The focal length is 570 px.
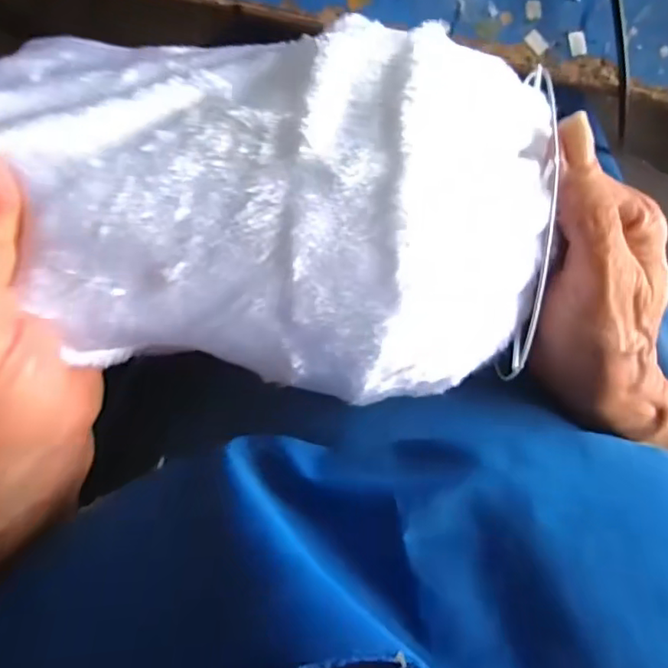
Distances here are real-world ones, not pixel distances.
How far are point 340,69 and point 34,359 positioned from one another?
125 mm

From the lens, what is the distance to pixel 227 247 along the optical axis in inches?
6.81

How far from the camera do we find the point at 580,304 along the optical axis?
189mm

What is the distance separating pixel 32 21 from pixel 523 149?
1016 mm

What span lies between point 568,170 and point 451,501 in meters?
0.111

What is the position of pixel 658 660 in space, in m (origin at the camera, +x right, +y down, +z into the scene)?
(0.078, 0.075, 0.143)

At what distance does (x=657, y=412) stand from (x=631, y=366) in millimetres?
35

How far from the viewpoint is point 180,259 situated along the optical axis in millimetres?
174

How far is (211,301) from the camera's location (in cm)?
18.2

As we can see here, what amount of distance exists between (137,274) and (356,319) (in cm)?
6.7

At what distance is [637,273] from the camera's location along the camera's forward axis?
184 millimetres

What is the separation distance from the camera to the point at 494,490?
17.0cm

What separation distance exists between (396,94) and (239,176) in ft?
0.174

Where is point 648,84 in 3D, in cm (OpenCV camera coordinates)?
(16.8, -13.3, 27.0)

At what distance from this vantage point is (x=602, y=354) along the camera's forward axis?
19.4 centimetres

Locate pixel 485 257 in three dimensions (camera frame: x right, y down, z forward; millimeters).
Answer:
(51, -27, 184)

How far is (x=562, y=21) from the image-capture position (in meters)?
0.267

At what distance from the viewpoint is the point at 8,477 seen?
196 millimetres
